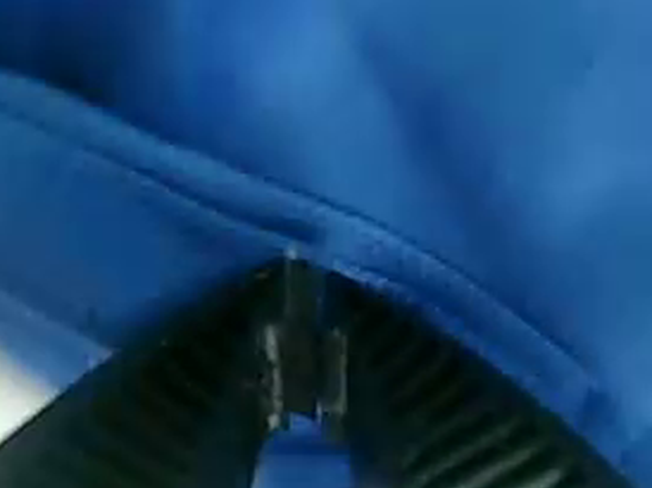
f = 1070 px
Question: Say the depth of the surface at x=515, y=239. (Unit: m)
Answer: 0.14 metres

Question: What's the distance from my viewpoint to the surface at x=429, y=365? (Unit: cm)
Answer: 11 centimetres

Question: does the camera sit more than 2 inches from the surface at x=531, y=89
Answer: Yep

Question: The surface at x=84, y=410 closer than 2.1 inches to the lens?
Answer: Nope

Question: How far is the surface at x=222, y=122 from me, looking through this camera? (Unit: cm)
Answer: 14 centimetres

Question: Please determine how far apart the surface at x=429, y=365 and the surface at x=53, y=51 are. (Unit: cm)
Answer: 6 centimetres

